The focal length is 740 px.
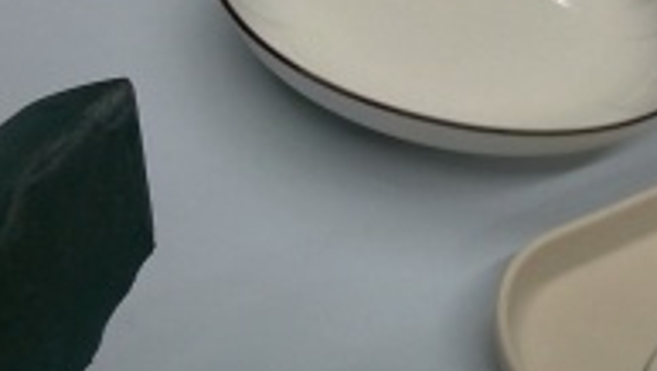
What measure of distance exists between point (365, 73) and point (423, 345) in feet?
0.365

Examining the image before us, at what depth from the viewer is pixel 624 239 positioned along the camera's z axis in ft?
0.696

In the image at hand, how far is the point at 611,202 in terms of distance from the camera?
0.753 ft

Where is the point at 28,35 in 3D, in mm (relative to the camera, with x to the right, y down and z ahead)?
(-103, -53, 269)

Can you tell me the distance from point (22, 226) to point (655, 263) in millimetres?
188

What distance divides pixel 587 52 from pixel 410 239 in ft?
0.420

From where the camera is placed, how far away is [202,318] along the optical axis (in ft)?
0.637

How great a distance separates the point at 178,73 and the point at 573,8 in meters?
0.163

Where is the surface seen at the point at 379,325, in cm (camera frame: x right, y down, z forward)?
(1.4, 3.6, 19.5)

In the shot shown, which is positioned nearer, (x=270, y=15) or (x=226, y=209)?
(x=226, y=209)

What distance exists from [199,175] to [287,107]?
41 mm

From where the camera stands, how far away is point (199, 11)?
0.938 feet

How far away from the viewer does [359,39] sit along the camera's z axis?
28.0cm

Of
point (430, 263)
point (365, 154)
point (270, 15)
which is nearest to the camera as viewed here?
point (430, 263)

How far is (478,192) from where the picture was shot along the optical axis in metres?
0.229

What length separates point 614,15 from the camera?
288 mm

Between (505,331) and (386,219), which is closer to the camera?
(505,331)

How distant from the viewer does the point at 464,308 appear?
7.84 inches

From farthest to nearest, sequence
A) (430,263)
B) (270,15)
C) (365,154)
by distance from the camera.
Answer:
(270,15), (365,154), (430,263)

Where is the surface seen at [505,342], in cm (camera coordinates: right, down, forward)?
(4.3, 3.8, 17.7)

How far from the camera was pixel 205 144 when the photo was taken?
0.236m

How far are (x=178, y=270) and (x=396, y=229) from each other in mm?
62

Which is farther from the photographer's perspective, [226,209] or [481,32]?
[481,32]
